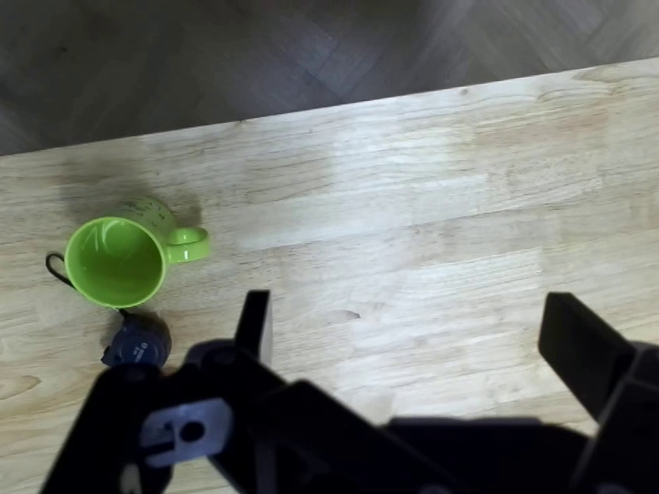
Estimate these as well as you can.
### Estimate depth: point (429, 342).
24.1 in

### is point (112, 158) nearer to camera compared to point (60, 61)
Return a boolean.
true

### Given point (384, 82) and point (27, 170), return the one farther from the camera.
point (384, 82)

### how much behind point (164, 301) is point (325, 93)
24.1 in

